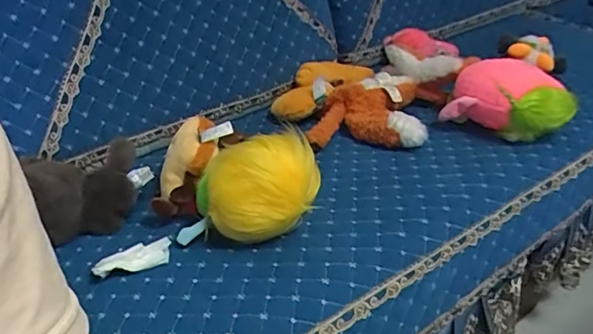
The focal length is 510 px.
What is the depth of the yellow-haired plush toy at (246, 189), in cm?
72.6
